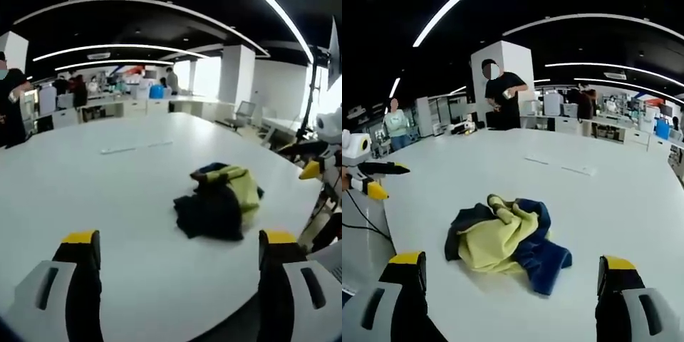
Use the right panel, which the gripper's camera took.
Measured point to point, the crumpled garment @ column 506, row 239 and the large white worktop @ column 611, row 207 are 0.282 m apart.
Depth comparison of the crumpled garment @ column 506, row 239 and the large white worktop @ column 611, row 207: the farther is the large white worktop.
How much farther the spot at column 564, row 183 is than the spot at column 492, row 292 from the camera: 0.266 m.
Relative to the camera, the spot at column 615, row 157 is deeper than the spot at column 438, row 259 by 0.376 m.
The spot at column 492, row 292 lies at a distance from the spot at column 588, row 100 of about 2.592 m.
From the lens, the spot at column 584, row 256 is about 0.205 m away.
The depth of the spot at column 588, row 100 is 2.018 m.
